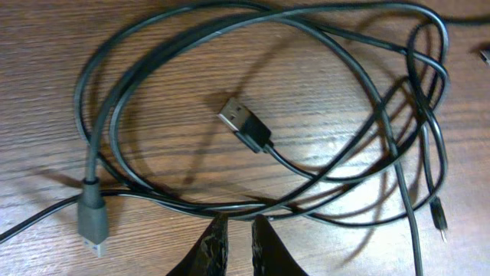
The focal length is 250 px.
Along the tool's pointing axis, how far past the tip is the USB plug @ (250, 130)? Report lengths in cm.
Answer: The USB plug @ (250, 130): 4.5 cm.
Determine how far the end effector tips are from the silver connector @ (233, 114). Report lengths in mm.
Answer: Around 58 mm to the silver connector @ (233, 114).
